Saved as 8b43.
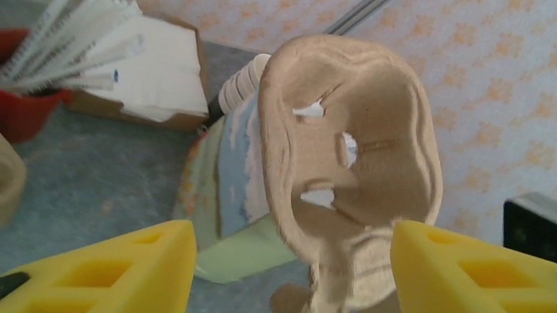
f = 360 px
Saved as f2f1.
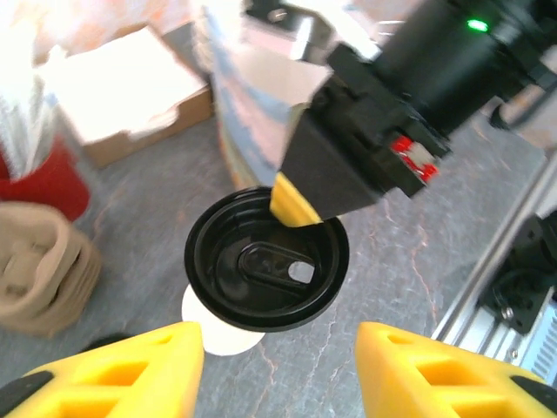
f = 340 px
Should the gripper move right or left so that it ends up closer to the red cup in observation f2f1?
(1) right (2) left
(2)

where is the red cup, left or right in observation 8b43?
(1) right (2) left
(2)

